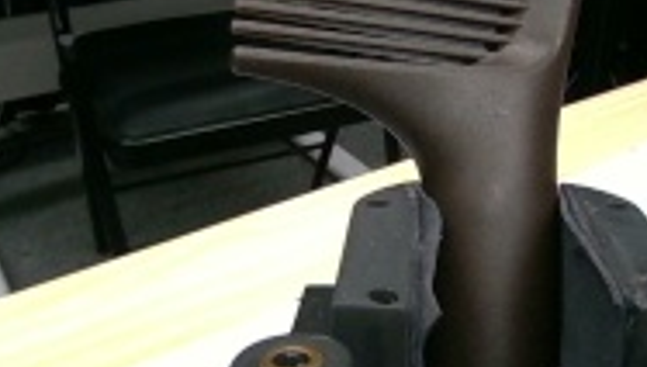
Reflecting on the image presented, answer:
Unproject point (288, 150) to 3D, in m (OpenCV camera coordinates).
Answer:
(-0.069, -0.071, 1.743)

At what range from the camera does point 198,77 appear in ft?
3.57

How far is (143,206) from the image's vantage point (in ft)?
5.26

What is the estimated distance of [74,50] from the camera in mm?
1008

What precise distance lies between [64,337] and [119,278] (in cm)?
4.2

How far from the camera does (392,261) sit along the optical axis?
0.284 feet

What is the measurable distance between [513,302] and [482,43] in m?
0.04

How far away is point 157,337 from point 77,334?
1.26 inches

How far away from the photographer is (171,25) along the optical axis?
1.27 meters

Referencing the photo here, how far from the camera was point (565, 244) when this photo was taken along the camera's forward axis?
0.10 m

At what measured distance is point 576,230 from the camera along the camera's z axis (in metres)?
0.09

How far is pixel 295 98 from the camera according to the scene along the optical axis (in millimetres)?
1037

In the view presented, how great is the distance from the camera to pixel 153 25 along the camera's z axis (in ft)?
4.16

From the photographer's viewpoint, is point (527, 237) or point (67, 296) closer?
point (527, 237)

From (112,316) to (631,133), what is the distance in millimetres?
312

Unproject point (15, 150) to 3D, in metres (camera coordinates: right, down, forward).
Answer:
(-0.698, -0.070, 1.864)

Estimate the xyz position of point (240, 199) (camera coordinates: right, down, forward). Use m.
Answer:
(-0.165, 0.036, 1.617)

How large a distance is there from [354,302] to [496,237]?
2.9 cm

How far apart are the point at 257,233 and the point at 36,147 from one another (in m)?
1.65
